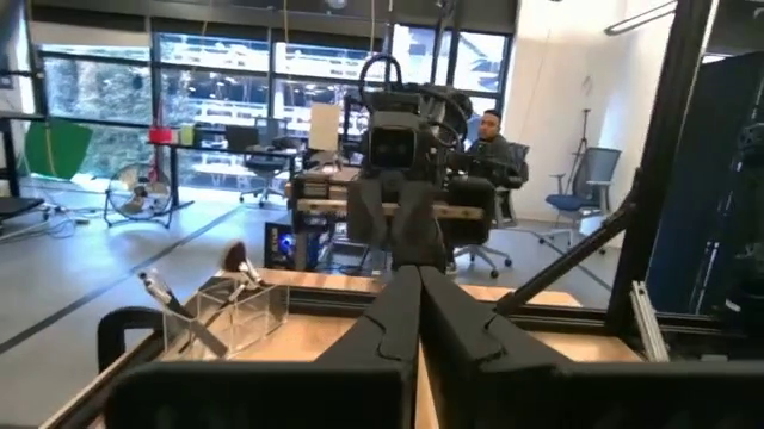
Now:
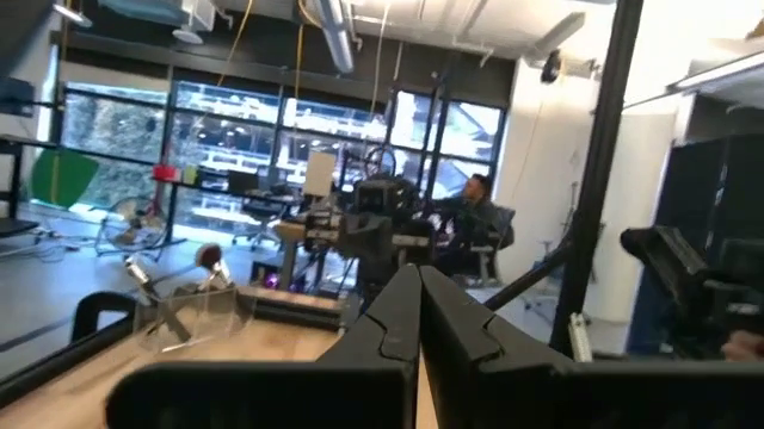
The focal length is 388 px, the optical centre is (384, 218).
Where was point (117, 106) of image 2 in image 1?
[99, 65]
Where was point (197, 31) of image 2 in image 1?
out of view
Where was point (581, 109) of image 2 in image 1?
[594, 27]
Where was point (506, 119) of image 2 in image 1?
[512, 46]
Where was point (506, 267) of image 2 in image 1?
[519, 204]
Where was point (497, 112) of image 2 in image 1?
[501, 38]
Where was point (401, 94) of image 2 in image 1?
[397, 27]
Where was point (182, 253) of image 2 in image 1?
[191, 216]
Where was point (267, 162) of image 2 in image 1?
[264, 113]
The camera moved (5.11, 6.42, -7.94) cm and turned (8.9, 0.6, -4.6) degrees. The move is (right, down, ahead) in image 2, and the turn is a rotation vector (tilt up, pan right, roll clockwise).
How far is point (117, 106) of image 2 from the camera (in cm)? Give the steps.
Same point in image 1: (99, 65)
Lens distortion: small
With the camera's turn undone = (99, 65) rotated by (-8.9, -0.6, 4.6) degrees = (118, 109)
Disparity in y = 109 - 106 = 3 px, too small to triangulate
Estimated depth: about 434.7 cm
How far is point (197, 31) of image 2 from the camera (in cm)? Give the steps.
Same point in image 1: out of view, so can't triangulate
Estimated depth: about 434.4 cm
